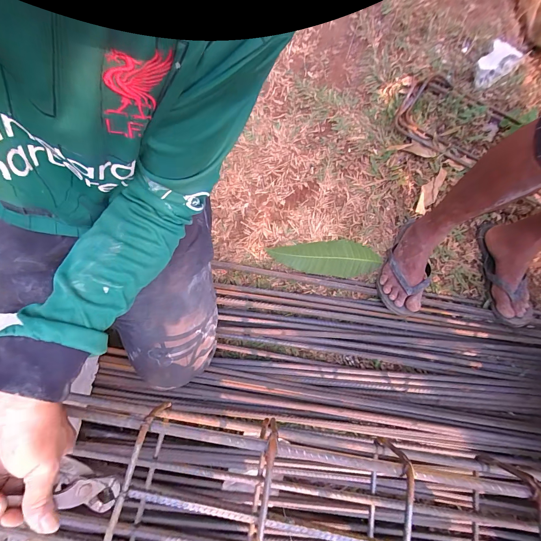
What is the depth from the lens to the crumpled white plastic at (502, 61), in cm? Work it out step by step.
Opposite edges: (511, 45), (476, 89)
True size across the line of sight ≈ 15.1 cm
Apparent size = √((511 - 476)² + (89 - 45)²) = 56 px
Focal length ≈ 290 px
Distance = focal length · true size / apparent size = 290 · 15.1 / 56 = 78.2 cm
